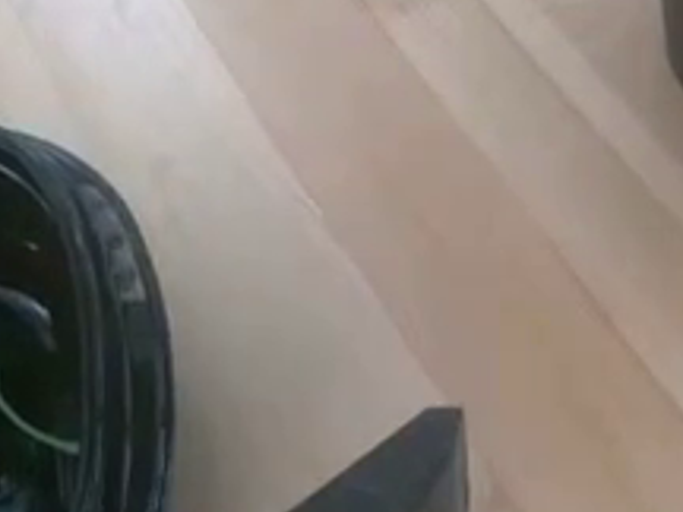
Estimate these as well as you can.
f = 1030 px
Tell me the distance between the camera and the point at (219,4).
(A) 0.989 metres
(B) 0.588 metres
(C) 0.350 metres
(C) 0.350 metres
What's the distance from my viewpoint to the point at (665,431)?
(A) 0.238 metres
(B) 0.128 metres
(A) 0.238 metres
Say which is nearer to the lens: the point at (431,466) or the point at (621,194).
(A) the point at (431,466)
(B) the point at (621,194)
(A) the point at (431,466)
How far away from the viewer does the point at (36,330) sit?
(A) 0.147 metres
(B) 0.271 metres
(B) 0.271 metres
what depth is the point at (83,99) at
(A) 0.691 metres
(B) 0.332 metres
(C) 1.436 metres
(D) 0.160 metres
(B) 0.332 metres
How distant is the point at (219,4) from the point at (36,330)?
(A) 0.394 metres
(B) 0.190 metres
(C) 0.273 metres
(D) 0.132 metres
(D) 0.132 metres
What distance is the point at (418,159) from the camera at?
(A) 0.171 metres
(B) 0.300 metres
(B) 0.300 metres
